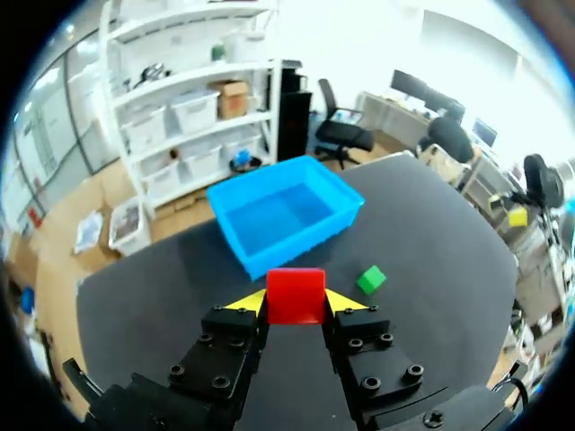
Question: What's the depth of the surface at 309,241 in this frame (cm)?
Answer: Estimated at 29.8 cm.

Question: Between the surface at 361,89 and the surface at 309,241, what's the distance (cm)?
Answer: Straight line: 272.6 cm.

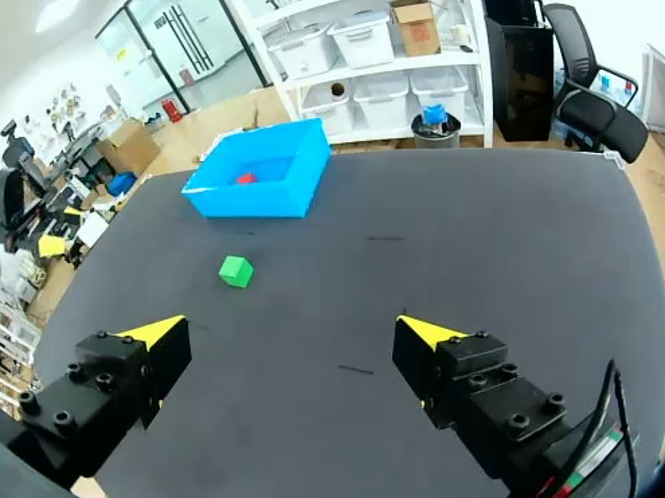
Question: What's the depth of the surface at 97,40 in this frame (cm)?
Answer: Estimated at 249.5 cm.

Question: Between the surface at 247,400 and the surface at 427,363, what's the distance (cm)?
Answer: Straight line: 25.3 cm.

